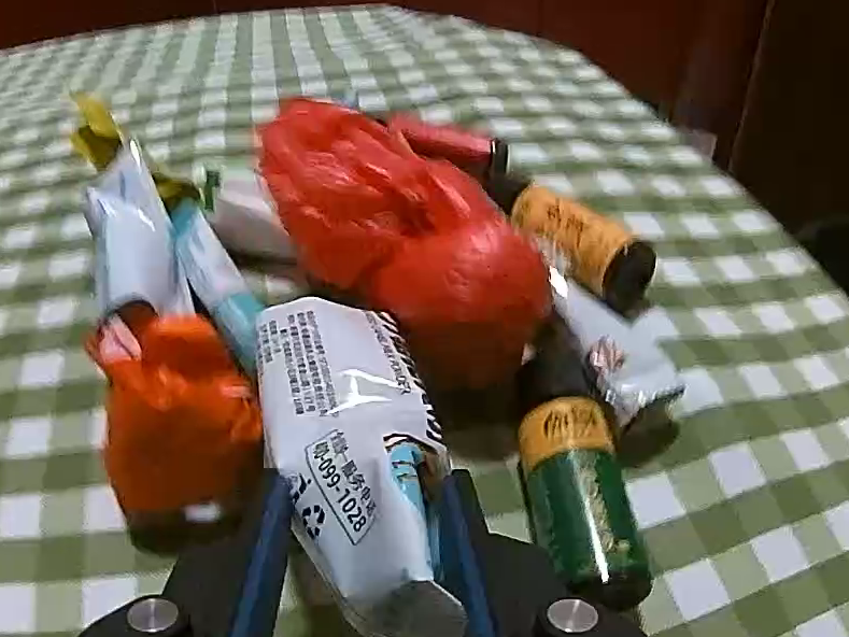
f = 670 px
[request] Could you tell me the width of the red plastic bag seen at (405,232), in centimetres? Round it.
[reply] It's about 4 centimetres across.
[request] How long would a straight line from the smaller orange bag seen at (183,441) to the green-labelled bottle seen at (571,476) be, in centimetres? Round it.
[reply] That's roughly 9 centimetres.
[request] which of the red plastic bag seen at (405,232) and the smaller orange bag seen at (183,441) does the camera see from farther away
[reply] It would be the red plastic bag.
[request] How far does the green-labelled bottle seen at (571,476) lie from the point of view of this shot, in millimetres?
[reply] About 148 millimetres.
